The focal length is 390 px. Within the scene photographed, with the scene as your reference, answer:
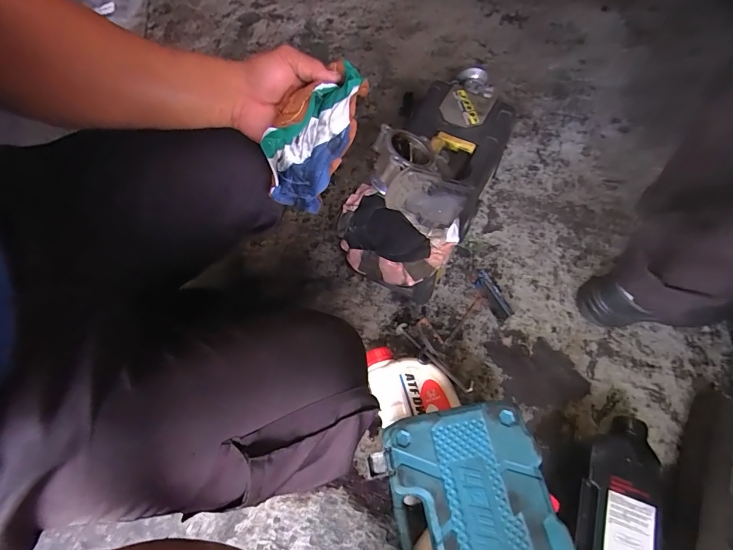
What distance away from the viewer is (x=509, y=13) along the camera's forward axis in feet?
3.278

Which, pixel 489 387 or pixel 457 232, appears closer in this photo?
pixel 457 232

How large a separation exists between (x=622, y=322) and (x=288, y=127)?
0.610 metres

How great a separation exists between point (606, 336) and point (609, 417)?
13.2 centimetres

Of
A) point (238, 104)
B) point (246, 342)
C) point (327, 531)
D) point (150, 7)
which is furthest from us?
point (150, 7)

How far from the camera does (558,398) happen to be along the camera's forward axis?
0.614m

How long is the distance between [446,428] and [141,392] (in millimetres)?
364

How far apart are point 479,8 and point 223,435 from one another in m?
1.221

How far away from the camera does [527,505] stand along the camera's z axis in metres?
0.463

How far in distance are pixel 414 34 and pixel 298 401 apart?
3.198ft

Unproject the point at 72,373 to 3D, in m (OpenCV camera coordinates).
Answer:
(-0.235, 0.079, 0.315)

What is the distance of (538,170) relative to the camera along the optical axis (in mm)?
803

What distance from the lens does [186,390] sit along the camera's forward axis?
317mm

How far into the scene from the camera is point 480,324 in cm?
68.1

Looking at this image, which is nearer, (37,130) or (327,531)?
(37,130)

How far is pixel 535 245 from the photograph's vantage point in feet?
2.412

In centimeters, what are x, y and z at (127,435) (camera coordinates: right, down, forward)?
(-18.1, 12.2, 29.8)

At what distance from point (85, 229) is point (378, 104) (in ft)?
2.272

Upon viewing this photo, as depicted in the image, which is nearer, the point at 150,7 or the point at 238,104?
the point at 238,104

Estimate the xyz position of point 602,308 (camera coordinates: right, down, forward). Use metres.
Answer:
(0.392, 0.055, 0.628)

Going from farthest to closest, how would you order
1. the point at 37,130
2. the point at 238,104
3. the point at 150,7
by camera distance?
the point at 150,7 → the point at 37,130 → the point at 238,104

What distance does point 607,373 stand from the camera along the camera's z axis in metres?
0.625

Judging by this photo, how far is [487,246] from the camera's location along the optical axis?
2.434 ft
